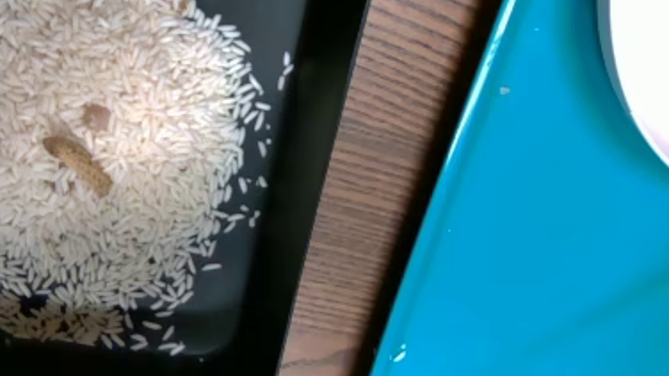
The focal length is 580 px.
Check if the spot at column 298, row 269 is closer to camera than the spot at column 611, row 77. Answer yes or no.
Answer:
Yes.
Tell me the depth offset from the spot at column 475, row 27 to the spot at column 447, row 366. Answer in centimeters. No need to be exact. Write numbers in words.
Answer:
Four centimetres.
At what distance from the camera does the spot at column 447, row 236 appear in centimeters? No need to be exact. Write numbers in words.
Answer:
Twenty-four centimetres.
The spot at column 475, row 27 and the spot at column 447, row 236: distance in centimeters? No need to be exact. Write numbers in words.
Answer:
Eight centimetres.
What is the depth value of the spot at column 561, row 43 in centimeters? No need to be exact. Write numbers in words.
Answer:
Twenty-three centimetres.
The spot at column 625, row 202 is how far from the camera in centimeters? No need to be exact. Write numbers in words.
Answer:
Twenty-six centimetres.
